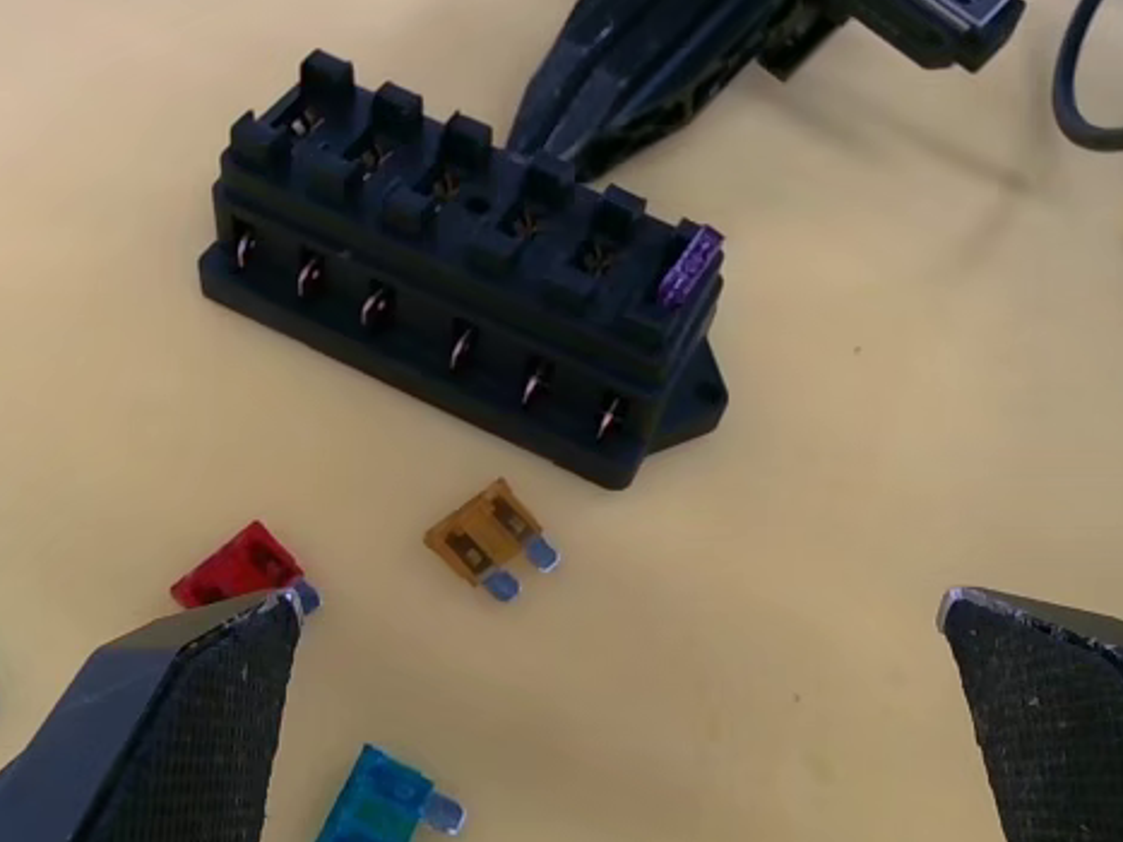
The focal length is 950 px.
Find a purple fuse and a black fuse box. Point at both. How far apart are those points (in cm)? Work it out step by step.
Purple fuse: pixel (693, 265), depth: about 17.2 cm
Black fuse box: pixel (443, 261), depth: about 17.6 cm
Difference across the image: about 4.6 cm
Depth difference = 17.6 - 17.2 = 0.4 cm
Straight-line distance = sqrt(difference across the image^2 + depth difference^2) = sqrt(4.6^2 + 0.4^2) = 4.6 cm
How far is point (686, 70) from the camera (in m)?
0.207
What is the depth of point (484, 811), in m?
0.150
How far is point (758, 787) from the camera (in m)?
0.157
